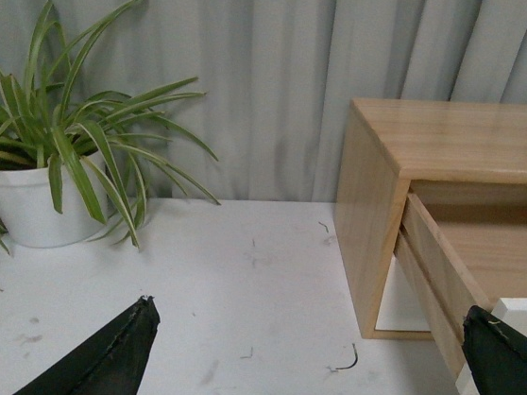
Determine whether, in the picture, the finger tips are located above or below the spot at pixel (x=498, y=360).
above
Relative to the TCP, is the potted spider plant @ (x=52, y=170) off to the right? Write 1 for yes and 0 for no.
0
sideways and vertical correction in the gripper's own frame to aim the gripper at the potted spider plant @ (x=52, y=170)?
left by 24.8 cm / down by 8.7 cm
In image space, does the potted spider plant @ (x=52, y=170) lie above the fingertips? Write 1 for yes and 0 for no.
1
